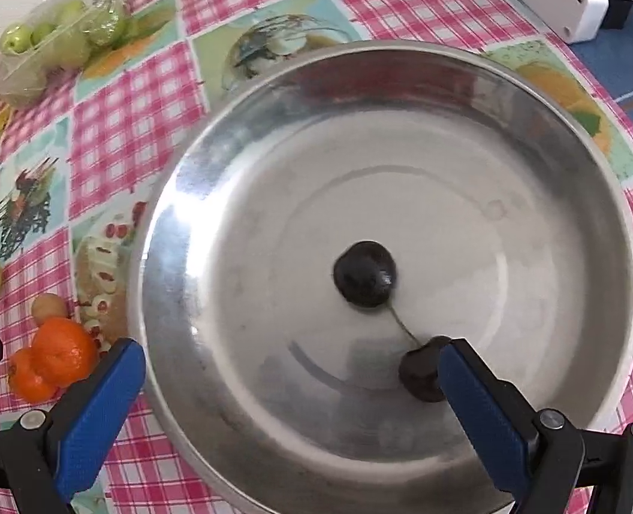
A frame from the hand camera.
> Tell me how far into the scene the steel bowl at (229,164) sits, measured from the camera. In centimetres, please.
18.7 cm
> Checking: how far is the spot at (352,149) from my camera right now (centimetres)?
19.0 cm
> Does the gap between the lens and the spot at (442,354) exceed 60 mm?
yes
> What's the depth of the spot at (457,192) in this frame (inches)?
6.8 in
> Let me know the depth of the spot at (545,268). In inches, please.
5.9 in
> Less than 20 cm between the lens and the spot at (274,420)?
yes
